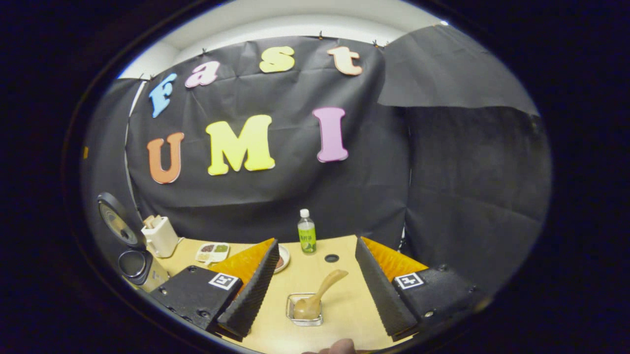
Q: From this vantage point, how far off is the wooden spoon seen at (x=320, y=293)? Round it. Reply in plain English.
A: Roughly 24 cm from the viewpoint.
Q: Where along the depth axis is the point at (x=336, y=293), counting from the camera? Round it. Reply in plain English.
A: Somewhere near 34 cm.
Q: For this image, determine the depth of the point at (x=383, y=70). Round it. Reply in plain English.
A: The camera is 77 cm from the point at (x=383, y=70).
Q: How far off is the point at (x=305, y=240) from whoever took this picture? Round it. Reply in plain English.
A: Roughly 54 cm.
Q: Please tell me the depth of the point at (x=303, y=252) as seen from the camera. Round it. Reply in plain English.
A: About 56 cm from the camera.
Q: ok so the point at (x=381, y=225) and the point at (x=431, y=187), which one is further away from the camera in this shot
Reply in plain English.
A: That would be the point at (x=381, y=225).
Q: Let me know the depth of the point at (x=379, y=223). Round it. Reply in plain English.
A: I'd say 85 cm.
